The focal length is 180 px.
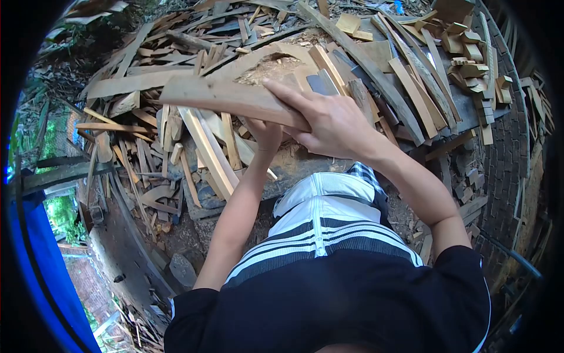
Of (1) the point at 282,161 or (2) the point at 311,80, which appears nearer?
(2) the point at 311,80

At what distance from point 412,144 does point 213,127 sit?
0.785m

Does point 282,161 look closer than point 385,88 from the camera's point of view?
No

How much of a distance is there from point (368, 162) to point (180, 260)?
68.73 inches

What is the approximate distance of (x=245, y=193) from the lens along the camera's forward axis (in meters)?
0.329

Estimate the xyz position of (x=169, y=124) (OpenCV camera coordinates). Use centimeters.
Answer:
(-52.2, -24.0, 68.0)

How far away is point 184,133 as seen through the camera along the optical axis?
0.730 m

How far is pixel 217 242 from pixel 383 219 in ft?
1.183

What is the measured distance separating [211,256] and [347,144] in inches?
11.07

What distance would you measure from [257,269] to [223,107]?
19.2 cm

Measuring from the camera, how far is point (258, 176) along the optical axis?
34.4 cm

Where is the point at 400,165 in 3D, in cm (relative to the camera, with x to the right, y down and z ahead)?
(15.8, -1.5, 20.7)

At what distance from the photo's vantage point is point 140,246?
144.8cm

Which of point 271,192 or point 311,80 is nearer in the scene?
point 311,80

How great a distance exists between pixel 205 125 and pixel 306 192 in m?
0.485

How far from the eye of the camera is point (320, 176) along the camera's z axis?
407 millimetres

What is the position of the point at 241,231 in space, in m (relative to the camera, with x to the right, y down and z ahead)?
(-0.079, 0.100, 0.316)

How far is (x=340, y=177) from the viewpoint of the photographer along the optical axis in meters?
0.400

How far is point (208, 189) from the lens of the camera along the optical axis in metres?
0.748

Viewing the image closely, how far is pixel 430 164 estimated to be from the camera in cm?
110.7

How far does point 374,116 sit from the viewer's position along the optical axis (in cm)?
57.6
